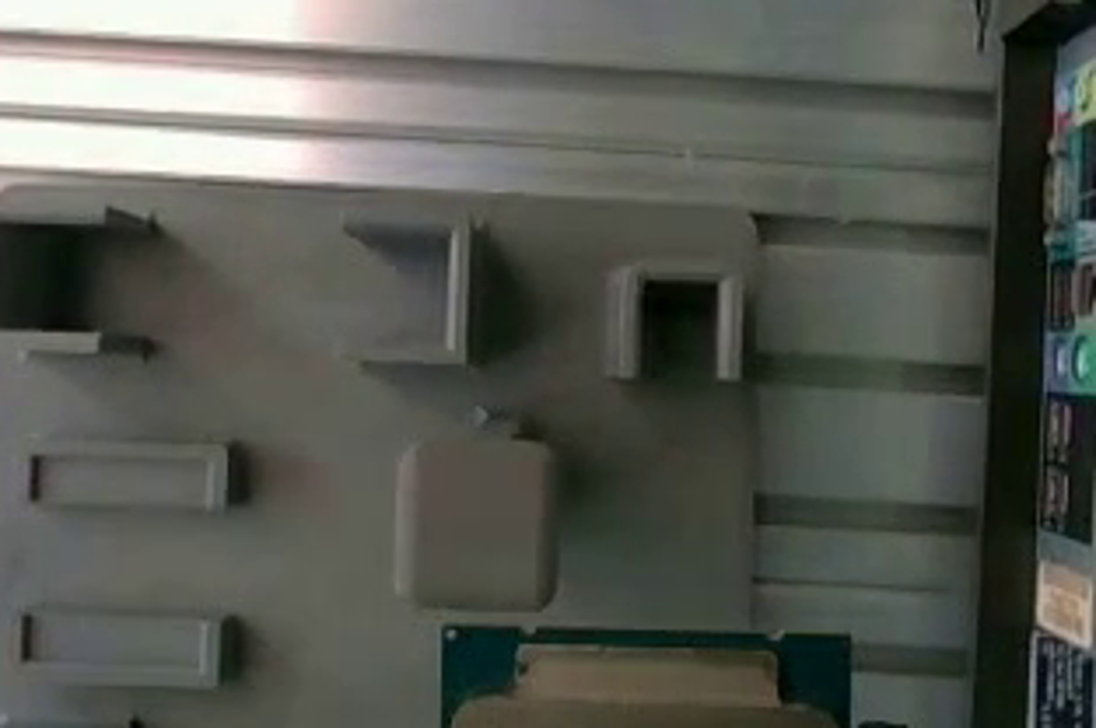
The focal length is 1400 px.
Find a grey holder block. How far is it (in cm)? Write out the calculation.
Location: (677, 309)
Endpoints: (607, 320), (744, 320)
Size in pixels = 744 - 607 = 137 px
True size ~ 3.4 cm
Distance = focal length * true size / size in pixels = 1400 * 3.4 / 137 = 34.7 cm
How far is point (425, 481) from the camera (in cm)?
24.9
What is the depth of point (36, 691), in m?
0.381
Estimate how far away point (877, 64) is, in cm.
40.3
